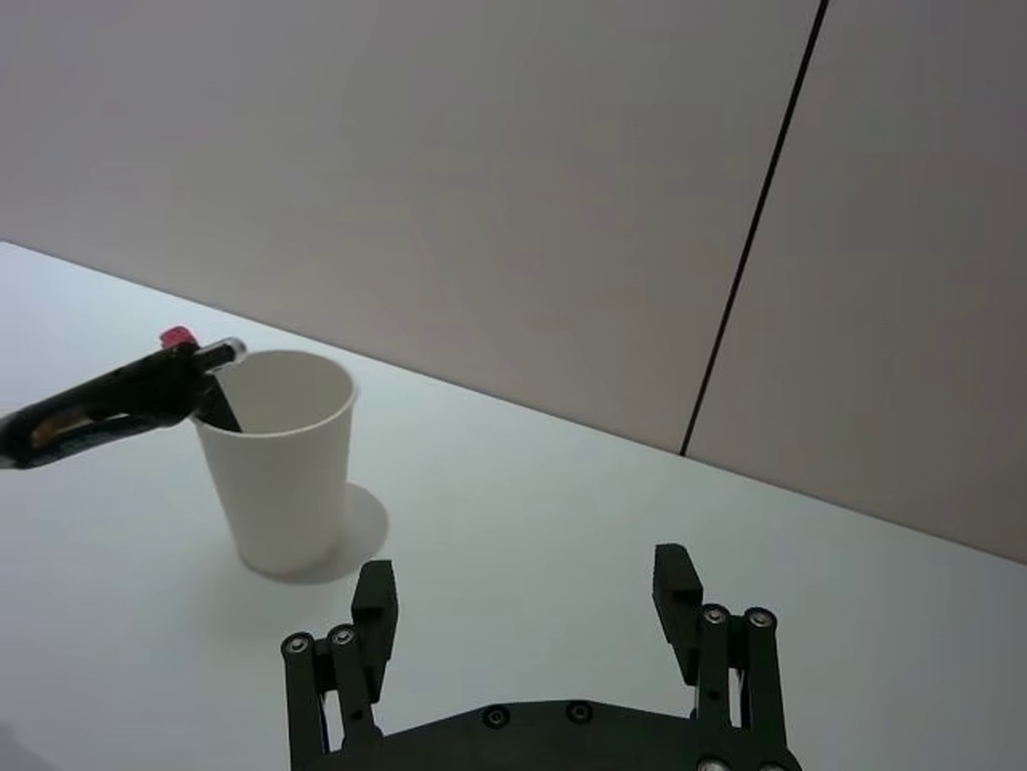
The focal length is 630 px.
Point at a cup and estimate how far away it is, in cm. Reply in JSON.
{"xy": [280, 473], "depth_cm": 32.1}
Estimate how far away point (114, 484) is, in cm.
42.6
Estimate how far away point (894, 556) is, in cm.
45.0
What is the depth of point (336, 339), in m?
0.601
